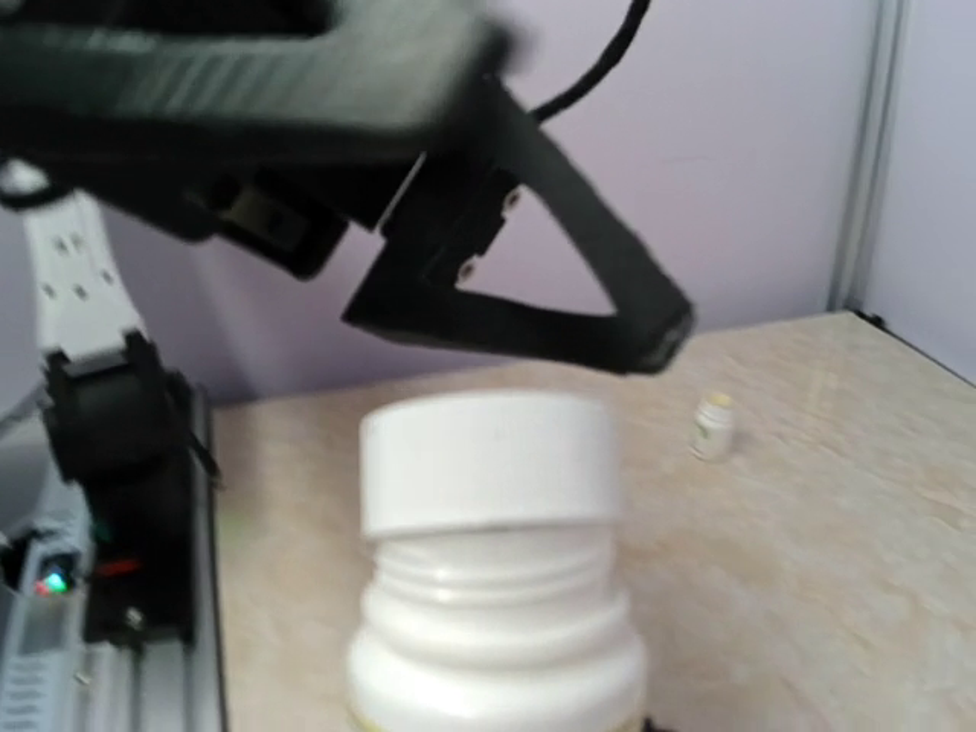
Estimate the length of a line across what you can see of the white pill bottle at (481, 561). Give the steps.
Physical size ~ 2.4 cm
Edge pixels: (375, 561), (613, 561)
Size in the image = 613 - 375 = 238 px
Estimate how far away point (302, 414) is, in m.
0.662
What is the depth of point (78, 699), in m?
0.381
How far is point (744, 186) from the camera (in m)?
0.806
